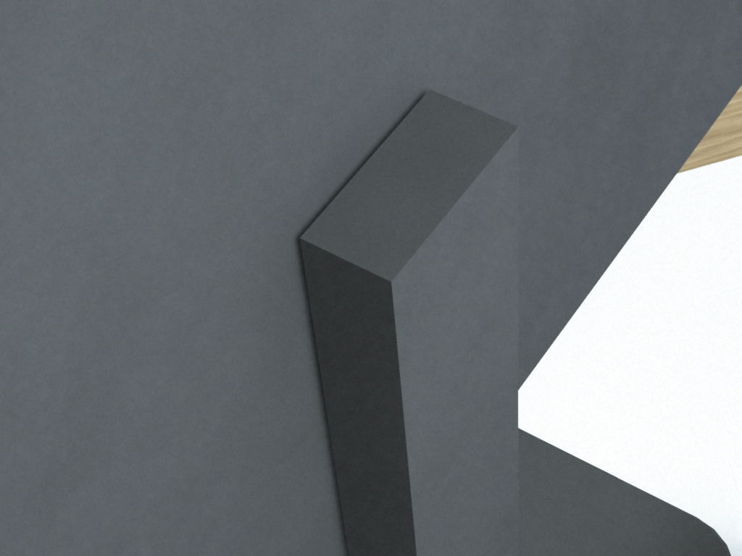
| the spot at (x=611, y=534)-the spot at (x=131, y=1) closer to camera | the spot at (x=131, y=1) |
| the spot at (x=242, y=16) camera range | 13.1 in |
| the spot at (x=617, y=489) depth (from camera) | 25.8 in |
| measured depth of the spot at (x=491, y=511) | 20.4 in |
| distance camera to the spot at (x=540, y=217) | 20.8 in |
